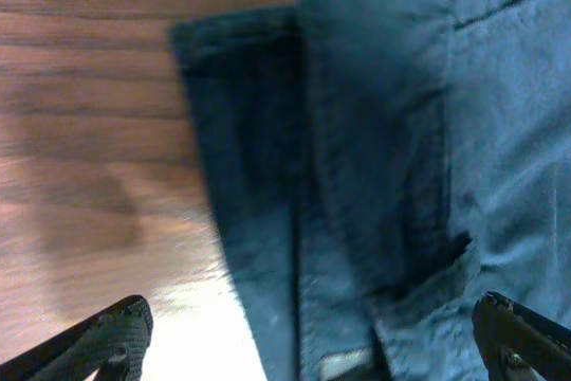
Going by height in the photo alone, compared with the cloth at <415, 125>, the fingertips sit lower.
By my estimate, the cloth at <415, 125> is 14 cm from the camera.
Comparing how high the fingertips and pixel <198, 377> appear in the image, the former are higher.
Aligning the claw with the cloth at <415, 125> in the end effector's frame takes 4 cm to the right and 4 cm up.
